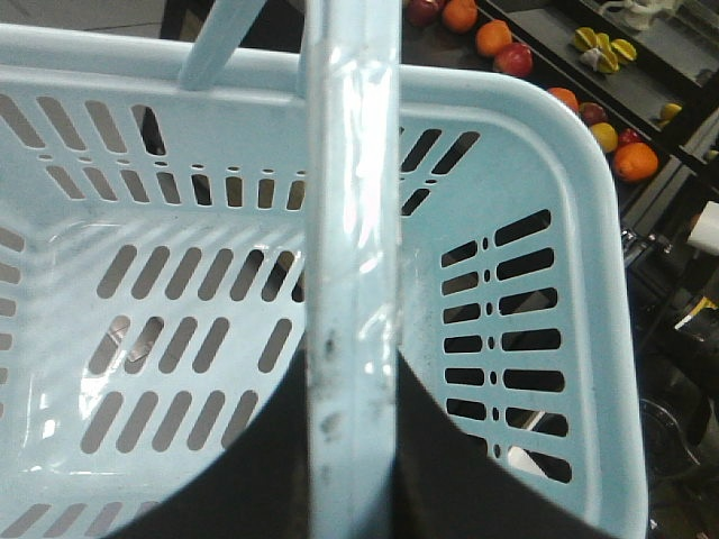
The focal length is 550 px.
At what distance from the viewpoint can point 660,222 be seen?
1.343 ft

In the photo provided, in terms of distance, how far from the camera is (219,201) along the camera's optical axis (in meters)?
0.307

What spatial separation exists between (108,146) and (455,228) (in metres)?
0.176

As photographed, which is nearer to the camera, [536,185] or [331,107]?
[331,107]

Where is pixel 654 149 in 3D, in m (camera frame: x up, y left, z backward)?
(0.239, -0.764, -1.394)

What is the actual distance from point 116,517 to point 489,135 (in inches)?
9.72

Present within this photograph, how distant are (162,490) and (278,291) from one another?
122 millimetres

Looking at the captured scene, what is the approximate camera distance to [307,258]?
0.293 feet

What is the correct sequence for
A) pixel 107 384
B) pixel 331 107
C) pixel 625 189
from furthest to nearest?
pixel 625 189 > pixel 107 384 > pixel 331 107

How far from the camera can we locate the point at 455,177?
267 millimetres

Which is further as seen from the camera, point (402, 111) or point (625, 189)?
point (625, 189)

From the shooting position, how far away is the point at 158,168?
268 mm

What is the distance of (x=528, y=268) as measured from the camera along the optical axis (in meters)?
0.258

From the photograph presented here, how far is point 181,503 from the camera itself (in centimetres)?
6.6

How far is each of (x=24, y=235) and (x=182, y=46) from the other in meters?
0.170

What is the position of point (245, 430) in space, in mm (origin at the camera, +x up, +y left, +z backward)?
(-28, 15, -84)

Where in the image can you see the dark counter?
(552, 39)

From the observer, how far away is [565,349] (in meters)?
0.217

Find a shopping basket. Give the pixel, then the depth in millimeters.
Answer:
[561,136], 213 millimeters
